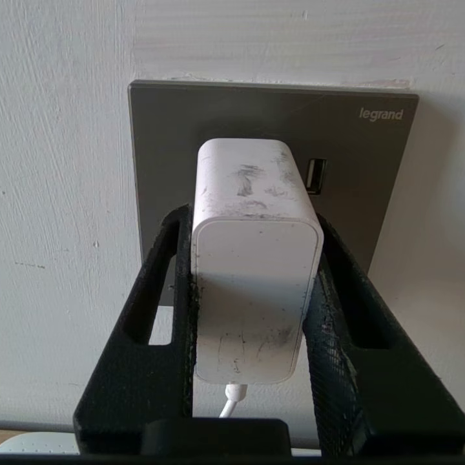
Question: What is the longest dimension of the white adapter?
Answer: 70mm.

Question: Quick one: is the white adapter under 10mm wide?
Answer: No.

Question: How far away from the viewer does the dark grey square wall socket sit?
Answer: 136mm.

